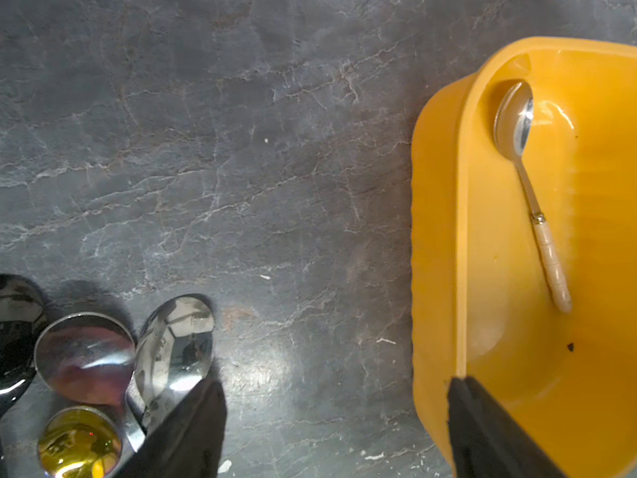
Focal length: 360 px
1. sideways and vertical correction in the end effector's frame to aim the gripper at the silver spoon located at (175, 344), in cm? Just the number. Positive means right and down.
-8.5, 6.8
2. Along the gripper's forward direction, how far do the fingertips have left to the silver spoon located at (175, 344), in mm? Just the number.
74
